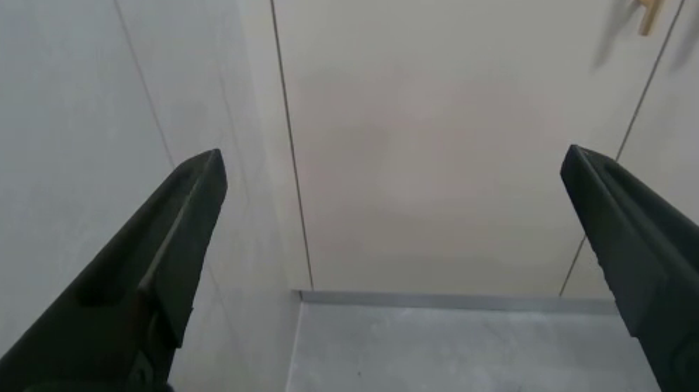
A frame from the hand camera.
Give the depth of pixel (528,16) relative to the camera. Answer: 428 millimeters
Can you tell me which is farther away, pixel (464,368) or pixel (588,131)? Answer: pixel (464,368)
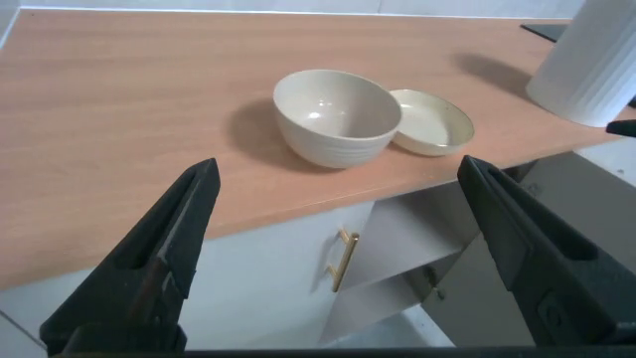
Give the depth of pixel (364,87) relative to the camera. Answer: 402 millimeters
Can you tell me which is farther away, pixel (588,325) or pixel (608,48)? Answer: pixel (608,48)
